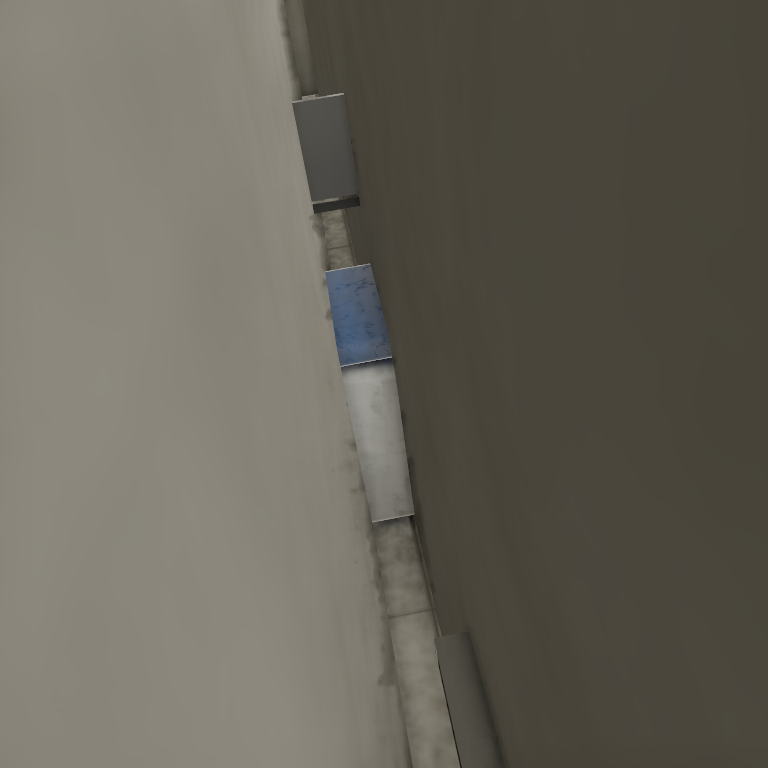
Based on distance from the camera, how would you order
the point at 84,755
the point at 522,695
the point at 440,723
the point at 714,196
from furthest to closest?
1. the point at 440,723
2. the point at 522,695
3. the point at 714,196
4. the point at 84,755

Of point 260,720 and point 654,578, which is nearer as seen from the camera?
point 260,720

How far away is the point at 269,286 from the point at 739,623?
0.32 meters

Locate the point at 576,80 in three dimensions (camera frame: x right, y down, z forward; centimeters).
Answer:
(7.5, -11.8, 26.0)

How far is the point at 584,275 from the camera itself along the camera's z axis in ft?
0.95

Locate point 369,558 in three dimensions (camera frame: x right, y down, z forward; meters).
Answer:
(-0.030, 0.358, 1.369)

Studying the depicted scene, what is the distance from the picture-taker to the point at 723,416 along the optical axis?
0.20 metres

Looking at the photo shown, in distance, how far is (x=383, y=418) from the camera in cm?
201.6

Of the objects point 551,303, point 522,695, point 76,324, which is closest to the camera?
point 76,324

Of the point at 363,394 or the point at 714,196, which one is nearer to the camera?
the point at 714,196

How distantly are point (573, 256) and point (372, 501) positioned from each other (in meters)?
2.01

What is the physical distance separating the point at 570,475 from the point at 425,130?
0.40 meters

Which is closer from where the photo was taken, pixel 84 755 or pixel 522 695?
pixel 84 755

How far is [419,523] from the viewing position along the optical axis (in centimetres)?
210.3

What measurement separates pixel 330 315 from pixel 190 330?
164.8 cm

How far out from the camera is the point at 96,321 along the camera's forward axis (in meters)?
0.12

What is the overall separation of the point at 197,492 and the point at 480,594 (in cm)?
75.8

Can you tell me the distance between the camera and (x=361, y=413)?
1.99 m

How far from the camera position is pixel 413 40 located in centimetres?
60.6

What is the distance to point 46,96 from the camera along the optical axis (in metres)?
0.12

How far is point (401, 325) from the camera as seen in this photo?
4.451 ft

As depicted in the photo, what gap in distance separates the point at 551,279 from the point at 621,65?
0.415ft

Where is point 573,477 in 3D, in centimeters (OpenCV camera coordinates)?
(10.2, 5.0, 36.0)
